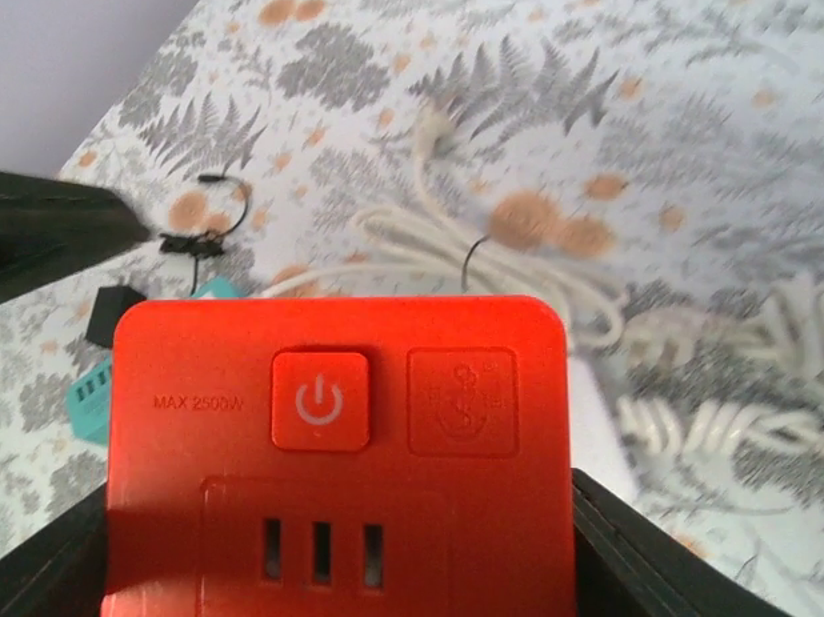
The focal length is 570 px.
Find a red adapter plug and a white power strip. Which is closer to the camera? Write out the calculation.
Red adapter plug: pixel (342, 476), depth ≈ 6.9 cm
White power strip: pixel (596, 440), depth ≈ 28.9 cm
Depths: 6.9 < 28.9
Closer to the camera: red adapter plug
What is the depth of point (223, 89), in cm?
56.7
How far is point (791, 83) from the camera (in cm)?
35.3
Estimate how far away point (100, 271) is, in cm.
53.0
